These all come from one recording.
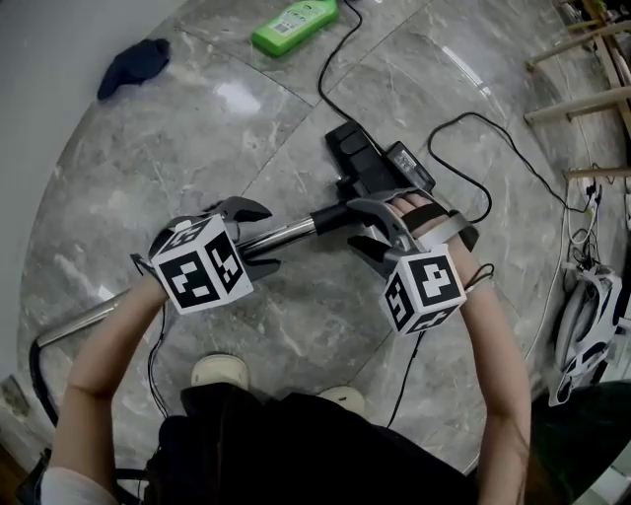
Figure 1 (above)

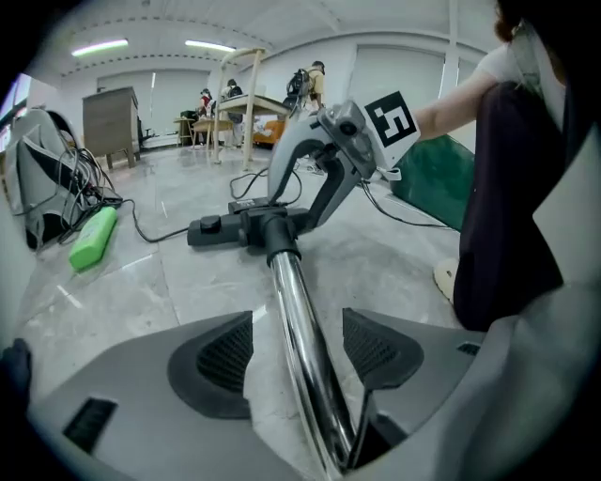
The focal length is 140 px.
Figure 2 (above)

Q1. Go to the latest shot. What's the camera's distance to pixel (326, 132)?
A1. about 0.139 m

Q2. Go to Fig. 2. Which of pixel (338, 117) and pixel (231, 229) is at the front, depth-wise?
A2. pixel (338, 117)

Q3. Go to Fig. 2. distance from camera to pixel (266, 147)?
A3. about 2.733 m

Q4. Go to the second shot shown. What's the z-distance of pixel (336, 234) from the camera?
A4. about 0.339 m

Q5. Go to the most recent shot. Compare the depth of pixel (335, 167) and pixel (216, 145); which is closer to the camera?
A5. pixel (335, 167)

